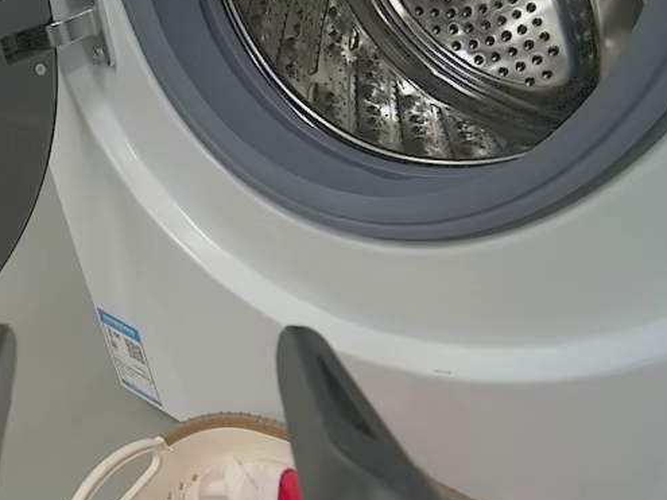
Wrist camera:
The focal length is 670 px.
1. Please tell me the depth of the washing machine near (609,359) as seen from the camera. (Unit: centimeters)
about 35.3 centimeters
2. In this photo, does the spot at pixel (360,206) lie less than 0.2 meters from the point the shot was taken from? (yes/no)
no
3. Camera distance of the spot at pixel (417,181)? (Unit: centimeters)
about 40.1 centimeters
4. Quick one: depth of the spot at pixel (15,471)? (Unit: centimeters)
about 63.3 centimeters
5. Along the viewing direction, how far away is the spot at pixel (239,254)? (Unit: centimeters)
about 48.8 centimeters
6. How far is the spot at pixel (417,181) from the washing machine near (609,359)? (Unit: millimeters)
about 127 millimeters
